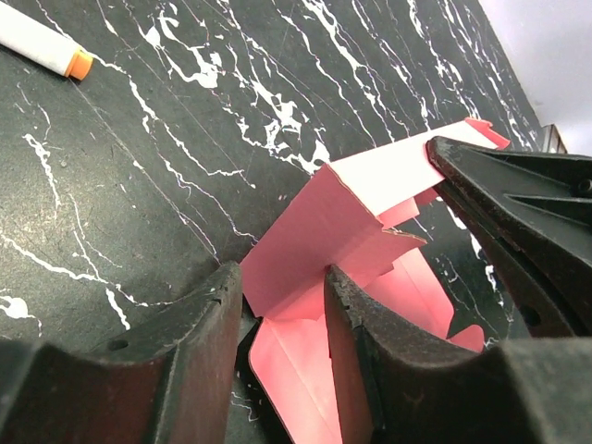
Query: Depth estimate for the surface at (343, 136), please.
Result: 26.7 centimeters
Query: Determine the additional camera distance of the surface at (557, 135) over the surface at (27, 168).
Result: 52.1 centimeters
Query: Say the depth of the surface at (306, 141).
Result: 23.9 centimeters
Query: Is the surface at (530, 51) or is the surface at (180, 393) the farther one from the camera?
Result: the surface at (530, 51)
